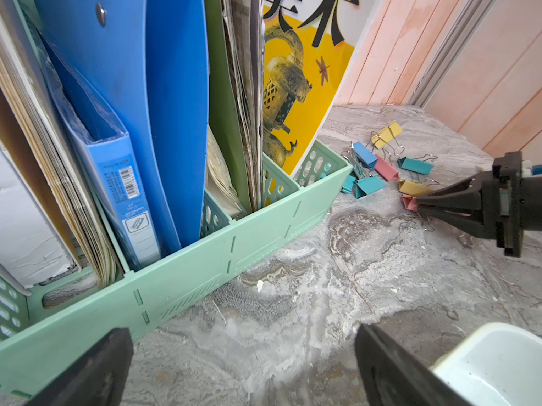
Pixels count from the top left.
Q: The blue folder at [104, 50] — left of the gripper or not?
(A) No
(B) Yes
A: (B)
Q: The pink clip at [385, 170] — left of the gripper or not?
(A) Yes
(B) No
A: (B)
Q: The green organizer at [16, 342] — left of the gripper or not?
(A) Yes
(B) No
A: (A)
Q: Up or down, and how much, to bring the fingers in line with the blue folder at [104, 50] in the wrist camera picture?
(A) 9.6 centimetres up
(B) 9.6 centimetres down
A: (A)
